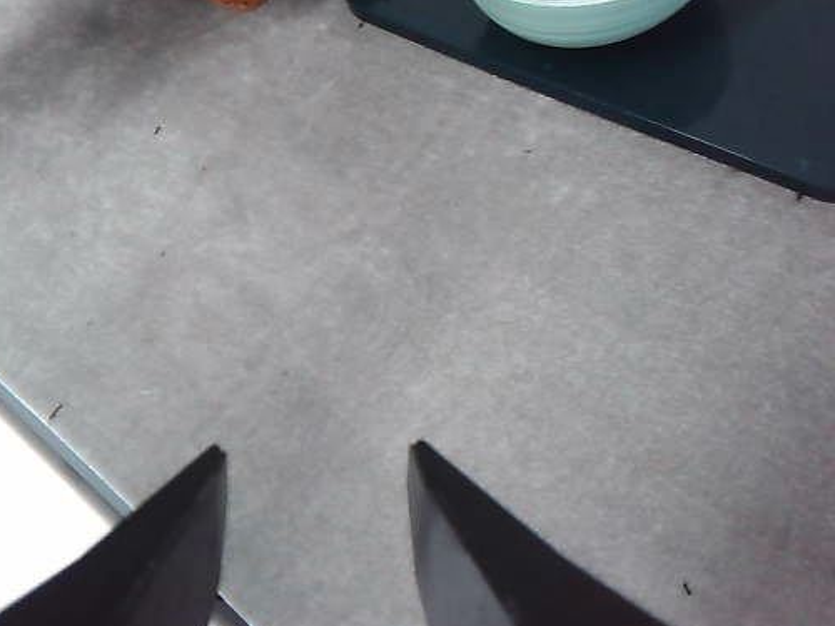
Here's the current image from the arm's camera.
**On which side, left or right, of the fingers is the dark tray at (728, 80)?**
right

**What's the remaining forward stroke to the dark tray in inches?**
8 inches

